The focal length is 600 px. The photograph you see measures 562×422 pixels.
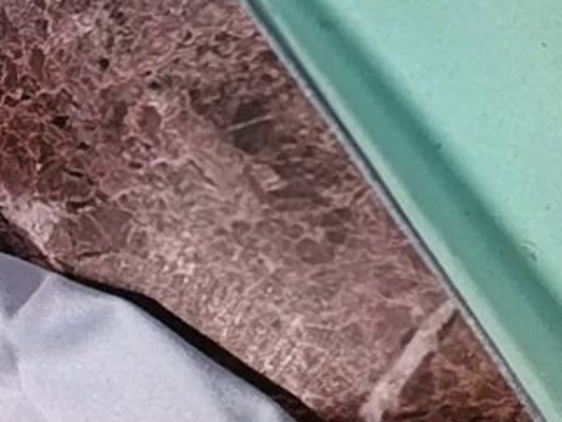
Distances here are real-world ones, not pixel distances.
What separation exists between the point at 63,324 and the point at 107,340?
0.46 inches

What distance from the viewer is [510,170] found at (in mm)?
87

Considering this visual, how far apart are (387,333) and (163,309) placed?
0.045 m

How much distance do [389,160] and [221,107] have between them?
0.135ft

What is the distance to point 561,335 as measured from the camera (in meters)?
0.082

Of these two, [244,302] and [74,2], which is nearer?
[244,302]

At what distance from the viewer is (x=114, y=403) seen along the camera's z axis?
0.387 ft

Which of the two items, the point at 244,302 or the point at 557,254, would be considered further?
the point at 244,302

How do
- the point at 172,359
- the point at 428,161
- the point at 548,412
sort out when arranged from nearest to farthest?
the point at 548,412, the point at 428,161, the point at 172,359

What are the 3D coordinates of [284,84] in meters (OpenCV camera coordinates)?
(0.001, -0.023, 0.107)

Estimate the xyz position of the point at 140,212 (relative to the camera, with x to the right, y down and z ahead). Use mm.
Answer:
(-28, 1, 119)

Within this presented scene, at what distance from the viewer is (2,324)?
0.125m

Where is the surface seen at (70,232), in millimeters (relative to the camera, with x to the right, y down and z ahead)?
(-46, 5, 127)

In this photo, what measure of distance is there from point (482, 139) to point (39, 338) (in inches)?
3.91

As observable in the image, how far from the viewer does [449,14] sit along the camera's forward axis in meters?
0.092

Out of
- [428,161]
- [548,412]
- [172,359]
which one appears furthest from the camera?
[172,359]

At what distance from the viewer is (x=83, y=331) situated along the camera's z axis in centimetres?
12.0

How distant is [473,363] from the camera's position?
9.1 cm

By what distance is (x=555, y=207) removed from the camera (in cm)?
8.4

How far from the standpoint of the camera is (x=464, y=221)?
8.6 centimetres

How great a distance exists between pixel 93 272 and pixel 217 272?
0.031m

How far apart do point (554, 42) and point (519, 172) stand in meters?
0.021

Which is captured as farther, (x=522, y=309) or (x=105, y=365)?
(x=105, y=365)
